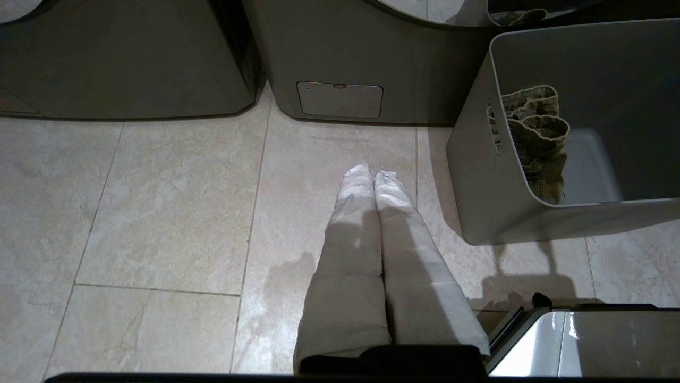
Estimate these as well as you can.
- From the camera, how far is the clothes located at (x=537, y=133) (m)?
- 0.546 m.
- Checking: how far is the basket located at (x=478, y=175) from my camera right now (m)?
- 0.533 m.
- In this picture, how far from the camera is the point at (x=640, y=89) (m)?
- 0.599 m.
- Compare the depth of the point at (x=485, y=125) and the point at (x=630, y=277). Which is farther?
- The point at (x=630, y=277).
- the point at (x=138, y=142) or the point at (x=448, y=27) nearer to camera
- The point at (x=448, y=27).
- What depth does the camera see the point at (x=594, y=155) at (m)?
- 0.715 m.
- Could you work out the distance between the clothes located at (x=537, y=133) and the point at (x=138, y=142) (m)?
- 0.776 m.
- How far away from the viewer does the point at (x=155, y=293) sit (m)?
- 0.640 m.
